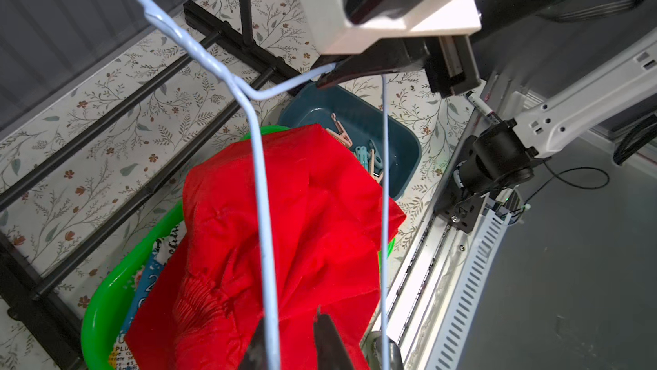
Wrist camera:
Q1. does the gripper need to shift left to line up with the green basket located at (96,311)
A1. Yes

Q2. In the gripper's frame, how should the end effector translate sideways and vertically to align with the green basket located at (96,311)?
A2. 22.8 cm left, 17.8 cm down.

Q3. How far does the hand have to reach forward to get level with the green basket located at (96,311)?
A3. 14.5 cm forward.

